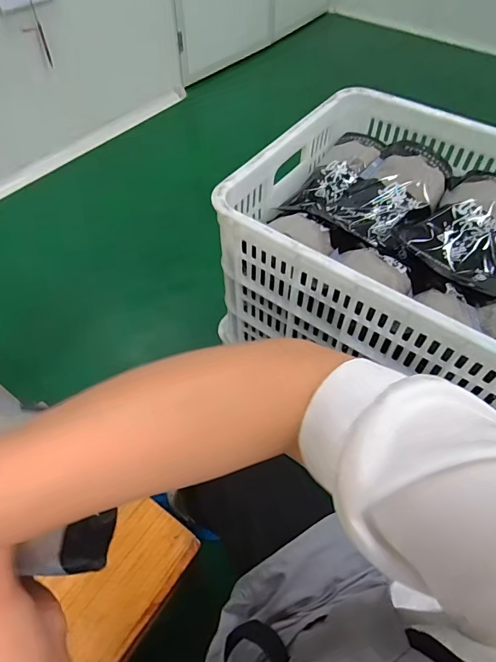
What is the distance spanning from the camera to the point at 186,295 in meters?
2.357

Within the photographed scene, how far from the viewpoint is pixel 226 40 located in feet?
6.513

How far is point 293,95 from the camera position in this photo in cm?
190.8

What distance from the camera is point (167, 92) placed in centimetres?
205.2

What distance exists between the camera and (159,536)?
57.5 centimetres

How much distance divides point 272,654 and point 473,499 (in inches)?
12.93

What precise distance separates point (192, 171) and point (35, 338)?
120.2 centimetres

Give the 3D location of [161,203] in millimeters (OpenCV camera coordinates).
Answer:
(-472, -697, 2268)

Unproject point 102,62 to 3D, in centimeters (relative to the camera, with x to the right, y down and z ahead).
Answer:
(-66.7, -123.0, 190.1)

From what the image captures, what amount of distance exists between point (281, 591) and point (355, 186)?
0.602 meters

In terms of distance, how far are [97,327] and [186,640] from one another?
5.959 ft

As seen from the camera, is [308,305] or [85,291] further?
[85,291]

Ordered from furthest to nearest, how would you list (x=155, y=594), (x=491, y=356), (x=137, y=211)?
(x=137, y=211) > (x=155, y=594) > (x=491, y=356)

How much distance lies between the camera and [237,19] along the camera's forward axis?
76.45 inches

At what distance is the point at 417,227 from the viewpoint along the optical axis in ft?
2.145

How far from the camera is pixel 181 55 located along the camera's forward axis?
199.1 cm

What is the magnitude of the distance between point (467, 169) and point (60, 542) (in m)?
0.766

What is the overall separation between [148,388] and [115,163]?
2.229m

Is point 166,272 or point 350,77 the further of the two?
point 166,272

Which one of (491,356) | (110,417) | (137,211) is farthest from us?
(137,211)

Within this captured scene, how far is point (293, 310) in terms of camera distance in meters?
0.606

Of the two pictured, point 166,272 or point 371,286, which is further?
point 166,272

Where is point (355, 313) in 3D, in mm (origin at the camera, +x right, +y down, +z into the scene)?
(138, -22, 529)
